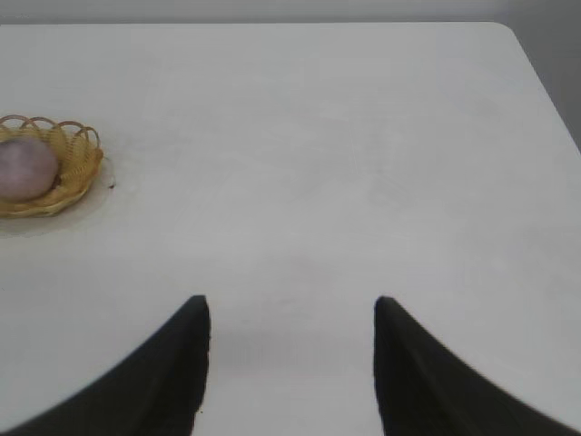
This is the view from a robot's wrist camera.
Operator: Could you figure out which of the spot at pixel (414,115) and the spot at pixel (102,330) is farther away?
Robot: the spot at pixel (414,115)
Operator: Could you figure out which of the spot at pixel (205,156) and the spot at pixel (451,249) is farther away?
Robot: the spot at pixel (205,156)
Operator: Could you figure out which of the spot at pixel (355,354) and the spot at pixel (126,182) is farther away?
Robot: the spot at pixel (126,182)
Operator: the depth at the spot at pixel (560,124)?
Robot: 20.1 inches
Operator: Checking: how far is the spot at pixel (355,354) from the spot at pixel (414,115)?
Robot: 11.5 inches
Operator: What's the spatial distance between the spot at pixel (451,249) and the spot at pixel (560,124)?
Robot: 8.9 inches
